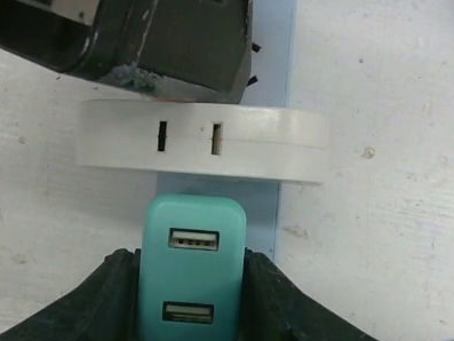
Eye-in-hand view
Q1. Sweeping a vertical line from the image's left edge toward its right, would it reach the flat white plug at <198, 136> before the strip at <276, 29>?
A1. Yes

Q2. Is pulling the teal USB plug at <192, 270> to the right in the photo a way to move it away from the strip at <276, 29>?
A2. No

